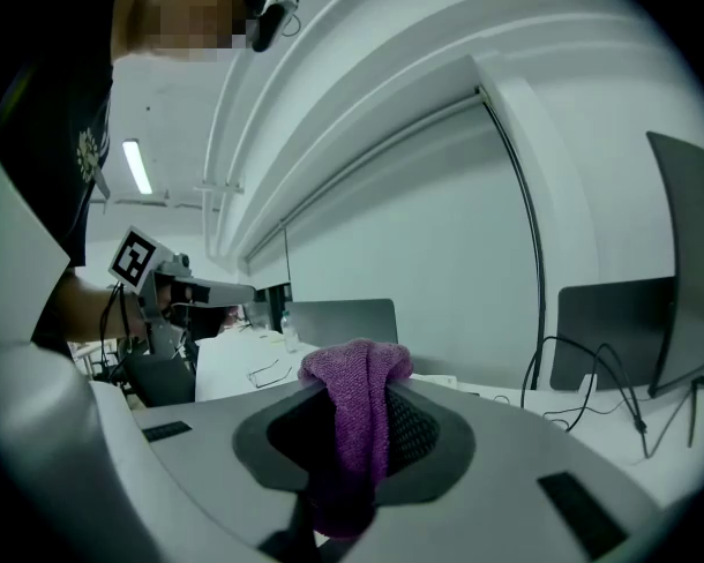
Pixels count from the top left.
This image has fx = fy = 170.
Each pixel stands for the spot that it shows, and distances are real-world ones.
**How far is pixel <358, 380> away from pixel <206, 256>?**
4015 millimetres

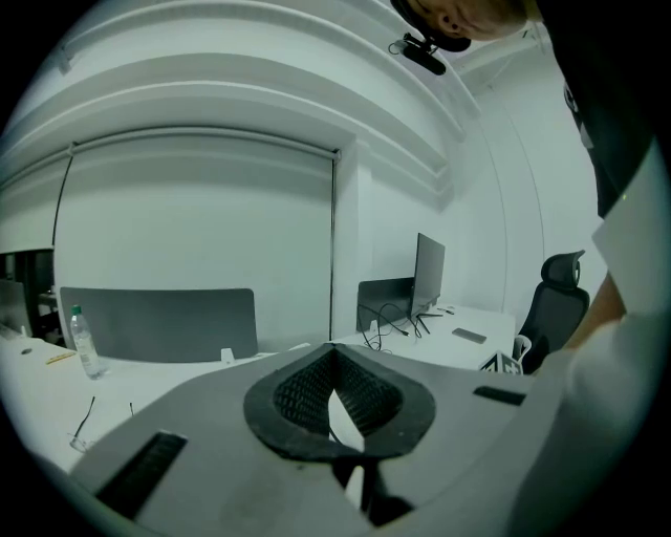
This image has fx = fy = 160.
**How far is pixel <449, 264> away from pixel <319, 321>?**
1220 millimetres

